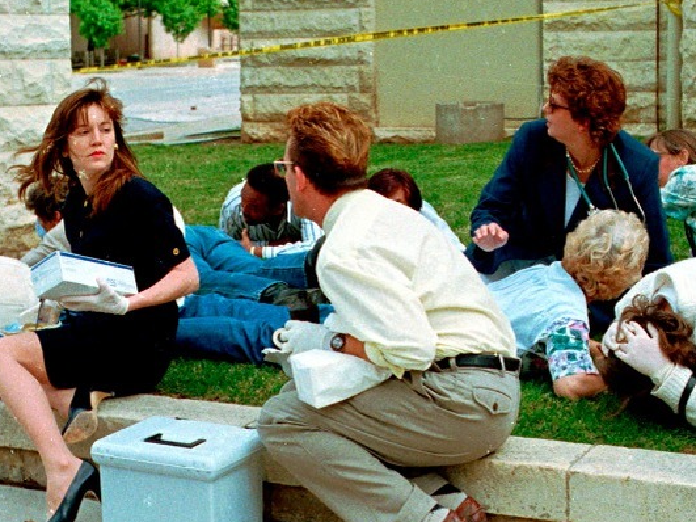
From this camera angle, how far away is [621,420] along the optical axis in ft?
15.3

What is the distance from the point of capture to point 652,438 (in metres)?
4.48

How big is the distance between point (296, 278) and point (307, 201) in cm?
248

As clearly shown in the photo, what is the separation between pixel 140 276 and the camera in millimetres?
4975

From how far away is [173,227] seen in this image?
4982 mm

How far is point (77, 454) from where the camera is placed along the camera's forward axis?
5.15 m

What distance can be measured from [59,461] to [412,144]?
32.1ft

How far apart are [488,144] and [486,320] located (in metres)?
8.98

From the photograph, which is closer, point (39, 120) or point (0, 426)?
point (0, 426)

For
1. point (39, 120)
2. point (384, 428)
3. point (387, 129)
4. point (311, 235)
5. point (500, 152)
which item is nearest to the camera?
point (384, 428)

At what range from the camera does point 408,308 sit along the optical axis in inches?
154

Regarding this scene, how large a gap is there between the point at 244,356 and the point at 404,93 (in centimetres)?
923

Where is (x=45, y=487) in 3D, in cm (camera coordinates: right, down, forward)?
(-116, 87, 521)

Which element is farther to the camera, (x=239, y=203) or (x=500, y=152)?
(x=500, y=152)

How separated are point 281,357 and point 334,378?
16.7 inches

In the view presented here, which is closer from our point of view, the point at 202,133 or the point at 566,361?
the point at 566,361

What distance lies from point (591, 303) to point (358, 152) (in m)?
1.85

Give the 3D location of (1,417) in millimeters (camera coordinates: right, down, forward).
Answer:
(-1318, 597, 5165)

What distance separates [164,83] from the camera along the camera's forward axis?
34.2 meters

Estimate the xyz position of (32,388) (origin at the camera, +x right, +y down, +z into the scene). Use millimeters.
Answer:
(-1126, 456, 4830)

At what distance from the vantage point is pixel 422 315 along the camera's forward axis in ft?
13.0

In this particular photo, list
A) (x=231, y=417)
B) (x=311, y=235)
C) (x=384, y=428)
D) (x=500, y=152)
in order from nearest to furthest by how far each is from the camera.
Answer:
(x=384, y=428), (x=231, y=417), (x=311, y=235), (x=500, y=152)

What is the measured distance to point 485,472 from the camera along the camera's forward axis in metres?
4.26
